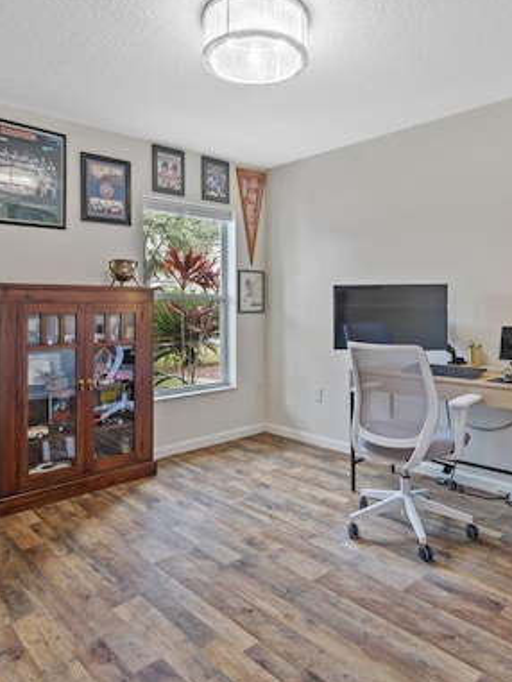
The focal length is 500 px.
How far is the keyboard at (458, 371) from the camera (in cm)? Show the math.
Opposite edges: (430, 367), (485, 372)
True size ≈ 32.6 cm
Size in the image = √((485 - 430)² + (372 - 367)²) = 55 px
Depth = focal length × true size / size in the image = 500 × 32.6 / 55 = 296.4 cm
